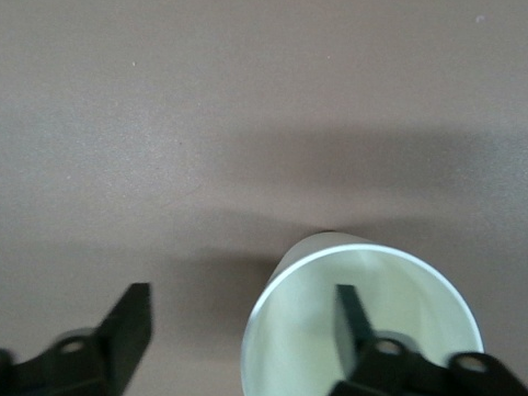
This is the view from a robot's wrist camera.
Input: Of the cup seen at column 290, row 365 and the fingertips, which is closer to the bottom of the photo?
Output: The cup seen at column 290, row 365.
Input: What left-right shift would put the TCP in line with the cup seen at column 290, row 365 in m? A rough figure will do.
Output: Right: 0.02 m.
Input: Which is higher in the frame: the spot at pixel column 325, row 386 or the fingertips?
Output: The fingertips.
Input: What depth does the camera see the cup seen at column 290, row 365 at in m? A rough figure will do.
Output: 0.18 m.
